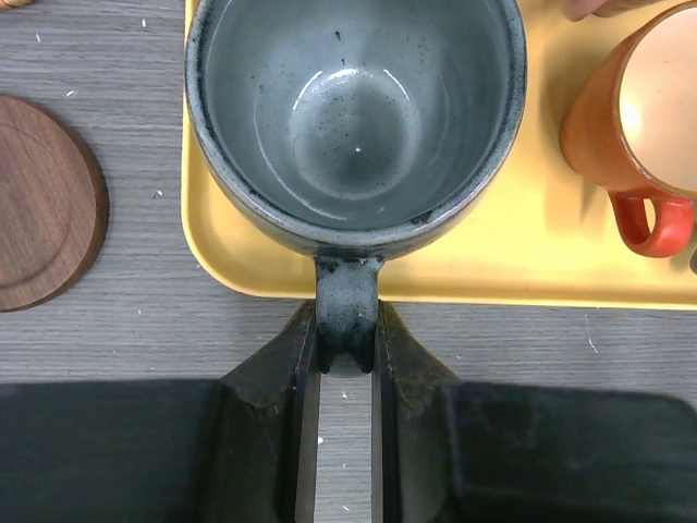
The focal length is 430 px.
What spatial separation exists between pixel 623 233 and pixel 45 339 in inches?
9.71

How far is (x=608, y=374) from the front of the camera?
0.680 ft

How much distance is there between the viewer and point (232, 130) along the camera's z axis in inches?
4.32

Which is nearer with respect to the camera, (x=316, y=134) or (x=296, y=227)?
(x=296, y=227)

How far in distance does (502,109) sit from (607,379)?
0.17m

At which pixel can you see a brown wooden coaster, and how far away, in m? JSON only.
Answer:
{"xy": [45, 201], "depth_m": 0.175}

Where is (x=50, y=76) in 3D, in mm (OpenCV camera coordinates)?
(-124, -78, 176)

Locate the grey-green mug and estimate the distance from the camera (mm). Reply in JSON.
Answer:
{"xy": [353, 109], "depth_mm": 130}

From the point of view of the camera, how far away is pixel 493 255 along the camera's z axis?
0.640 feet

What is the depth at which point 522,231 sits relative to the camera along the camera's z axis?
0.20 m

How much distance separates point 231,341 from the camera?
0.19m

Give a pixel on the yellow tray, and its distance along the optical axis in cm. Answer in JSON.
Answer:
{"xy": [489, 267], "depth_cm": 19.6}

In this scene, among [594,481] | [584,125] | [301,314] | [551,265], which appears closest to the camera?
[594,481]

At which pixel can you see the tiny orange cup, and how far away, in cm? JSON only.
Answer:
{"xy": [644, 121], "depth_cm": 14.4}

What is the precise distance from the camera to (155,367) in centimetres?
19.0

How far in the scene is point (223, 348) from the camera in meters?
0.19

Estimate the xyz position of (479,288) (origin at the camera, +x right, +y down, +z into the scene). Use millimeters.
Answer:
(59, 11, 193)

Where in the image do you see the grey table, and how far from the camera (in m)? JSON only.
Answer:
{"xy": [141, 327], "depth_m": 0.188}

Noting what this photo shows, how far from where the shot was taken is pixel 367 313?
0.12 m

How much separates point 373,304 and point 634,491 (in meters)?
0.09

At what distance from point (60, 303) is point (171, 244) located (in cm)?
5.5

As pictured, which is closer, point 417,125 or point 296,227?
point 296,227
